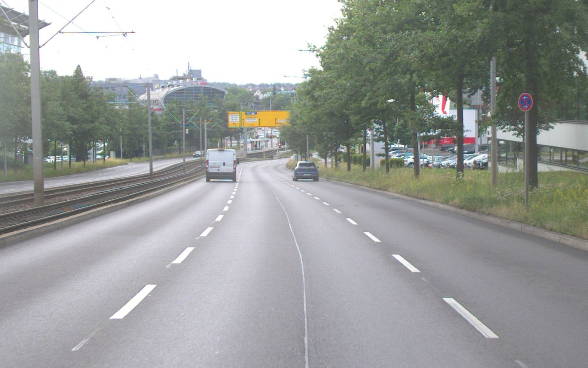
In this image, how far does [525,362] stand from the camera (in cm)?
904

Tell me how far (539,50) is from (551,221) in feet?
29.6

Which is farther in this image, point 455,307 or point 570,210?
point 570,210

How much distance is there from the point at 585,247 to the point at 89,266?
345 inches

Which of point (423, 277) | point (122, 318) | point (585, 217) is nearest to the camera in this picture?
point (122, 318)

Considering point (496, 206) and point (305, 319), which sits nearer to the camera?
point (305, 319)

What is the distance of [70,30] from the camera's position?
42162 millimetres

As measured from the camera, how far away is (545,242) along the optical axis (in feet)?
72.6

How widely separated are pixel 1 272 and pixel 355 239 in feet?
28.3

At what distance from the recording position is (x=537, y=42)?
30.5m

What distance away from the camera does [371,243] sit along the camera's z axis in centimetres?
2166

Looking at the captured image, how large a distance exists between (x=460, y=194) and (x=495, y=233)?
12927 millimetres

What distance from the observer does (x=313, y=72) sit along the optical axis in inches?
3117

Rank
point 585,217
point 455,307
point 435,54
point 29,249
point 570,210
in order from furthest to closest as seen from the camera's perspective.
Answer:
point 435,54
point 570,210
point 585,217
point 29,249
point 455,307

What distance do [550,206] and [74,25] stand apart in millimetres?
21976

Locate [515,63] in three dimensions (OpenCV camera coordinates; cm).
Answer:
(614, -331, 3361)

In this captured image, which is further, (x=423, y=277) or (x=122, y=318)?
(x=423, y=277)

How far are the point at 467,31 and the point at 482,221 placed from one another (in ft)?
20.4

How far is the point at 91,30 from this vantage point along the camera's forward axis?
4231cm

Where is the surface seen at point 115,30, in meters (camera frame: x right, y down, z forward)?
(-6.20, -5.30, 42.27)

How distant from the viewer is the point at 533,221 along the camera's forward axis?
26136 millimetres

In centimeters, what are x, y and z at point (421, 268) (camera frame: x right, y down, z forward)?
(177, 116, 1684)

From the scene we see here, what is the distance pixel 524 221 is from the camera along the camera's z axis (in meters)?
26.4
